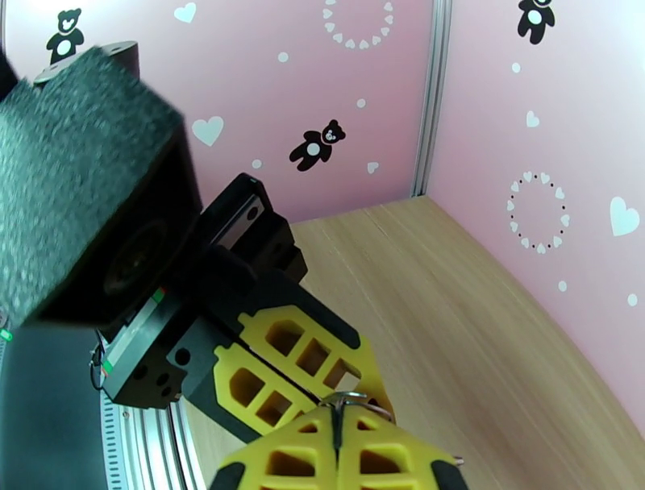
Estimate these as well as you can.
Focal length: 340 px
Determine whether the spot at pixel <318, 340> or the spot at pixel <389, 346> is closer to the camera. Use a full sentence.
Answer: Of the spot at pixel <318, 340> and the spot at pixel <389, 346>, the camera is closer to the spot at pixel <318, 340>.
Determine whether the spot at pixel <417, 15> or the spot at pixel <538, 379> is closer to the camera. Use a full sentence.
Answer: Of the spot at pixel <417, 15> and the spot at pixel <538, 379>, the camera is closer to the spot at pixel <538, 379>.
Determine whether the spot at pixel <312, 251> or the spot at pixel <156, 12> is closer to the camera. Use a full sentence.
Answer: Of the spot at pixel <312, 251> and the spot at pixel <156, 12>, the camera is closer to the spot at pixel <156, 12>.
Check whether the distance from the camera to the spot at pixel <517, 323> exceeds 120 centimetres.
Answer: No
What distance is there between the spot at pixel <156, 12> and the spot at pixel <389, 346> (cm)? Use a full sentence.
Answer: The distance of the spot at pixel <156, 12> from the spot at pixel <389, 346> is about 76.0 centimetres.
